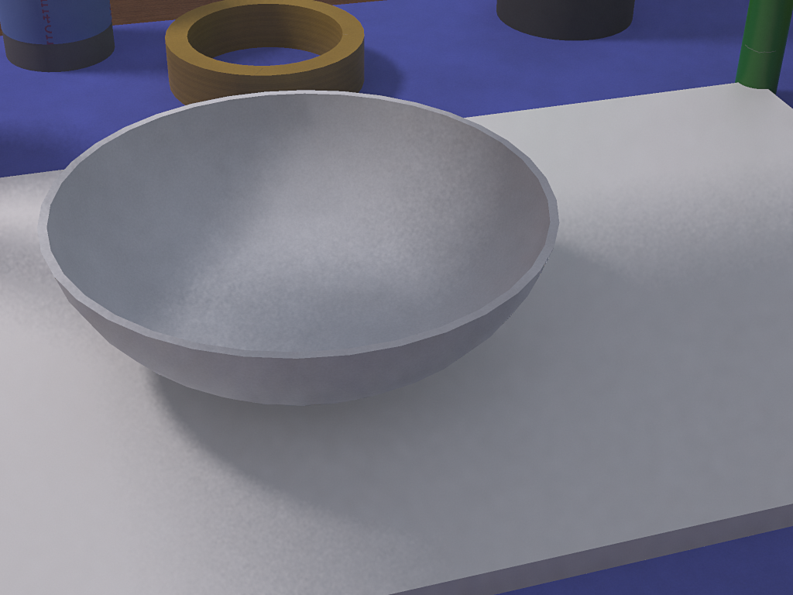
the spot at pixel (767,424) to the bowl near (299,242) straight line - 18.4 cm
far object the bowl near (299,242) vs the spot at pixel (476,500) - the bowl near (299,242)
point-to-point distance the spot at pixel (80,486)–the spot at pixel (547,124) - 29.2 cm
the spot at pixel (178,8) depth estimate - 227.9 cm
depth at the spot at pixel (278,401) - 38.4 cm
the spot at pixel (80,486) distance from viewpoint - 38.5 cm
